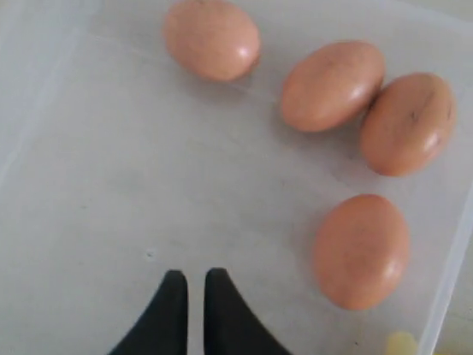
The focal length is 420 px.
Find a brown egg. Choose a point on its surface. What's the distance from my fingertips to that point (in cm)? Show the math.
Where the fingertips would meet: at (196, 300), depth ≈ 12.0 cm
Brown egg: at (362, 245), depth ≈ 19.3 cm
Forward = object depth - fingertip depth = 19.3 - 12.0 = 7.3 cm
Right of the fingertips ≈ 7.5 cm
Down from the fingertips ≈ -0.6 cm
Straight-line distance = √(forward² + right² + down²) = √(7.3² + 7.5² + (-0.6)²) = 10.5 cm
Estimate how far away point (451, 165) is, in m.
0.24
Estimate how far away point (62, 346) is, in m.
0.24
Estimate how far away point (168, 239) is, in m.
0.24
